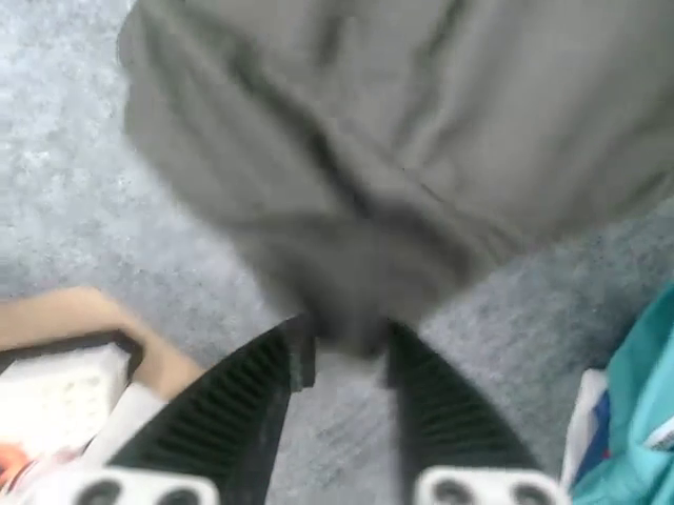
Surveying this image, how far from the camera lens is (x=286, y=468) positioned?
8.84 inches

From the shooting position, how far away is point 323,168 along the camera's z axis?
0.159 m

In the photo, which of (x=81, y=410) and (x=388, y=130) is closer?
(x=388, y=130)

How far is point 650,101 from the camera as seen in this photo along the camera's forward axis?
15.2 cm

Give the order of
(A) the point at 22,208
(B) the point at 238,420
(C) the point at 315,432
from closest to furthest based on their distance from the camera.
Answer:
1. (B) the point at 238,420
2. (A) the point at 22,208
3. (C) the point at 315,432

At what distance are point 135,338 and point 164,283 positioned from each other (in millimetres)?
33

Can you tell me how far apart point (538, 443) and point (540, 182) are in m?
0.124

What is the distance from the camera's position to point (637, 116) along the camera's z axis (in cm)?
15.4

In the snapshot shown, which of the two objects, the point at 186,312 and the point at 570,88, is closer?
the point at 570,88

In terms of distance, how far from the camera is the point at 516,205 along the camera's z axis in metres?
0.168

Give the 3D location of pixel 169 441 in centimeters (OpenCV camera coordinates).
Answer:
(-3.1, 3.3, 8.4)

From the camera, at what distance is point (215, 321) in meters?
0.190

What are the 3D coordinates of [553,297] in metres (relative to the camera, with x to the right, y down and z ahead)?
(0.079, 0.017, 0.183)

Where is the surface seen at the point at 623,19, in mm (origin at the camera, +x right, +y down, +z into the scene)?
(83, -70, 142)

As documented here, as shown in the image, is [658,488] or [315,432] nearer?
[658,488]

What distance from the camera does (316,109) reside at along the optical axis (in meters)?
0.156

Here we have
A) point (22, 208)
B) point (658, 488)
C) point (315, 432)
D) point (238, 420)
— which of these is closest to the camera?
point (238, 420)

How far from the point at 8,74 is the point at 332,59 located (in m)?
0.104

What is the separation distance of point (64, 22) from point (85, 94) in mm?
21

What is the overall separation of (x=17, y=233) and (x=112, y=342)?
5.5 centimetres

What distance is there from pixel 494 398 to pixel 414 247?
85 mm

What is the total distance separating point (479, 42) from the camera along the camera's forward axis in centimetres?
14.5

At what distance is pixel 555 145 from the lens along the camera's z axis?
0.159 m
